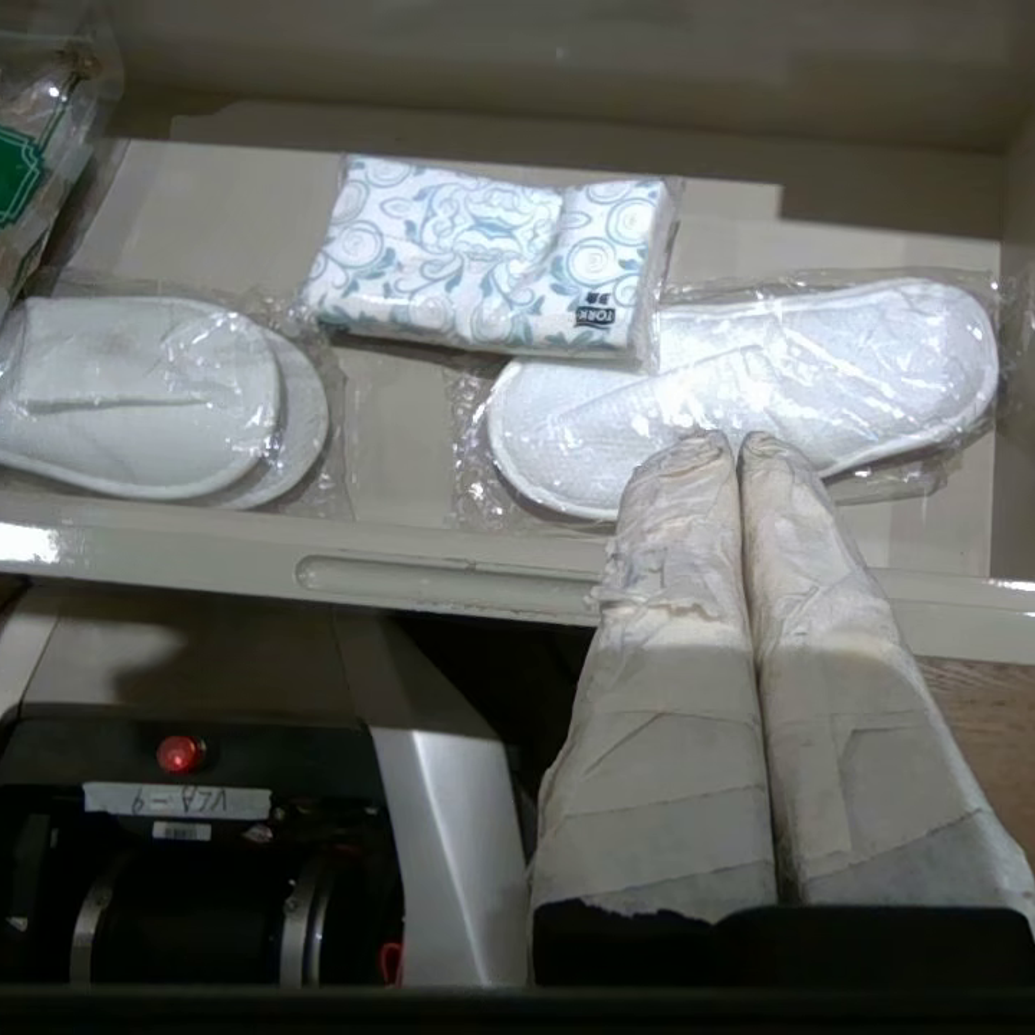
[INFO] the white patterned pack at (479, 263) overall length: 7 inches
